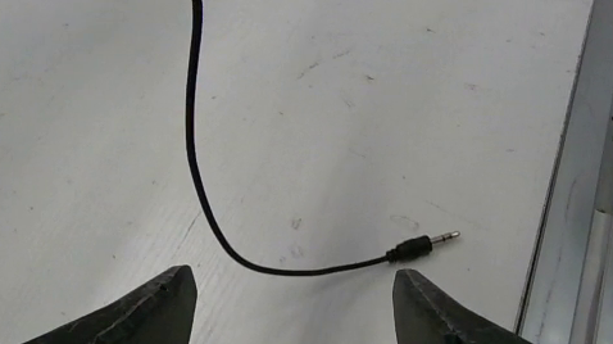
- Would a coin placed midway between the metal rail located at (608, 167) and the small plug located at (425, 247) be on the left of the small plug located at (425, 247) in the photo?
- no
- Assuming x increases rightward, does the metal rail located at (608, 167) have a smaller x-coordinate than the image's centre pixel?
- no
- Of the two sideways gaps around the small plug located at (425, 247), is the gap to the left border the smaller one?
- no
